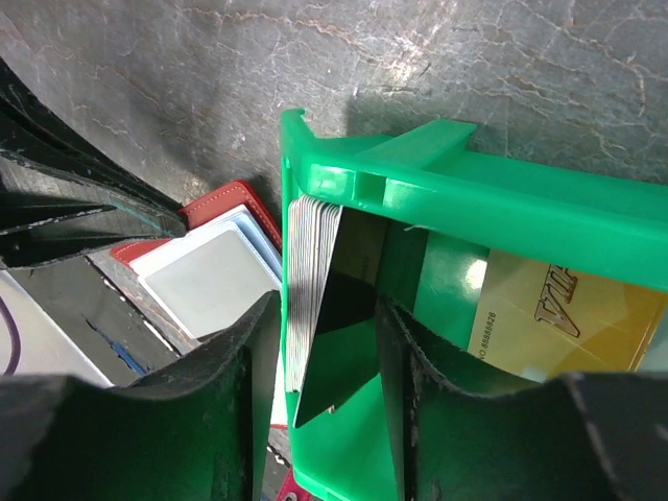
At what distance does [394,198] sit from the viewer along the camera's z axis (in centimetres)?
9.0

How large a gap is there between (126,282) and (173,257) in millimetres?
109

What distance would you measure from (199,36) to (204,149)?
54mm

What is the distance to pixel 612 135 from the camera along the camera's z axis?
127 mm

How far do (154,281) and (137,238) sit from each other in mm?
37

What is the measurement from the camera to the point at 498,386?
6.8cm

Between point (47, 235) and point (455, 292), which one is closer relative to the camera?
point (455, 292)

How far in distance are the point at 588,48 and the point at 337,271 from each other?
10.1 centimetres

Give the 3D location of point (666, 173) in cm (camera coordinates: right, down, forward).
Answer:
(10.3, -2.4, 12.4)

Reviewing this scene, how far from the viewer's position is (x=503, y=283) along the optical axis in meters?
0.138

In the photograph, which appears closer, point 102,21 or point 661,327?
point 661,327

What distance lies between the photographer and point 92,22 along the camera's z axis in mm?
217

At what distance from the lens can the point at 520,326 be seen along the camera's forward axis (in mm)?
137

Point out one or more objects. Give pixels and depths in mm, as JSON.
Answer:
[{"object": "yellow card", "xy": [532, 314], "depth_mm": 134}, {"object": "green bin", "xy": [501, 199], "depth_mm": 77}]

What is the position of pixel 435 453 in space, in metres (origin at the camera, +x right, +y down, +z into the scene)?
(0.016, 0.031, 0.063)

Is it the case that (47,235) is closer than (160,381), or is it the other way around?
(160,381)

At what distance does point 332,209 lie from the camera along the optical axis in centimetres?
11.0

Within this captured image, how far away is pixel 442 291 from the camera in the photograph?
169 millimetres
